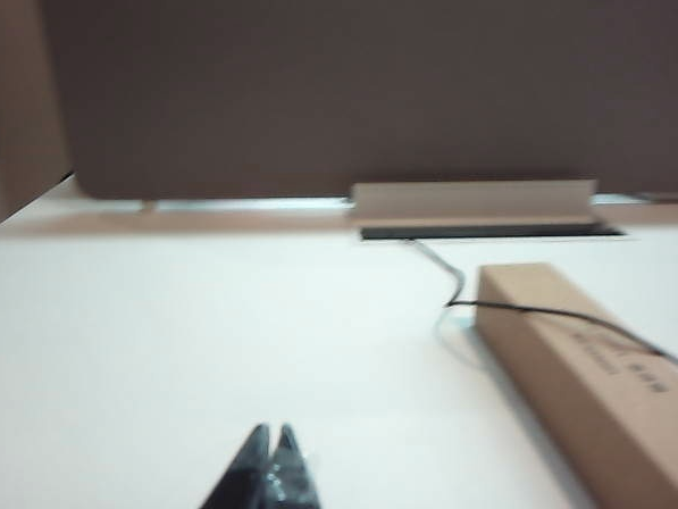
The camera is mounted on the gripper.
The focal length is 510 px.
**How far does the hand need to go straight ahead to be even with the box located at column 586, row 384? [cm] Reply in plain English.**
The approach-axis offset between the TCP and the box located at column 586, row 384 is 16.8 centimeters.

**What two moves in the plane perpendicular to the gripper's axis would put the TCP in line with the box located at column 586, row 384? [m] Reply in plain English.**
The sideways and vertical offset from the gripper's axis to the box located at column 586, row 384 is 0.166 meters to the right and 0.150 meters down.

